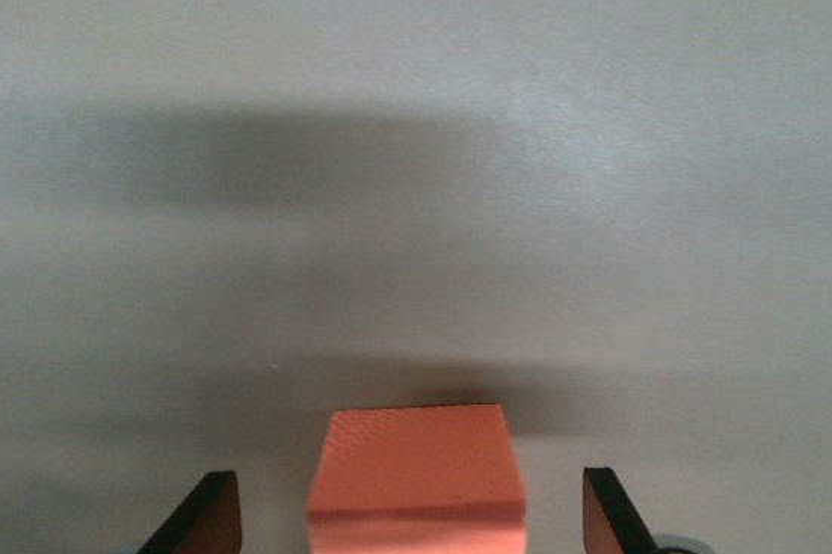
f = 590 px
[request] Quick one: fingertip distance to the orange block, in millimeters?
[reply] 12
